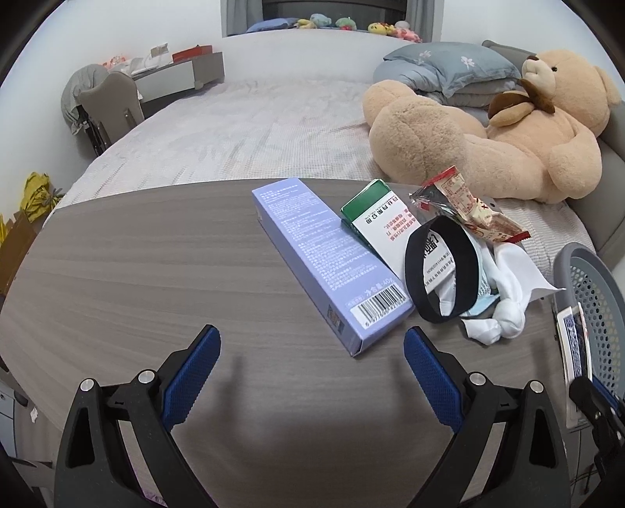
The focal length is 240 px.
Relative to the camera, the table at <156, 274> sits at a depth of 177 millimetres.
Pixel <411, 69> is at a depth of 735 millimetres.
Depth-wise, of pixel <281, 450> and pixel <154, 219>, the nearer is pixel <281, 450>.
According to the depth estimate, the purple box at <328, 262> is 147 millimetres from the camera.
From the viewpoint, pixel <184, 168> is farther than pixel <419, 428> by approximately 365 millimetres.
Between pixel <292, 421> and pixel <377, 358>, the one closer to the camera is pixel <292, 421>.
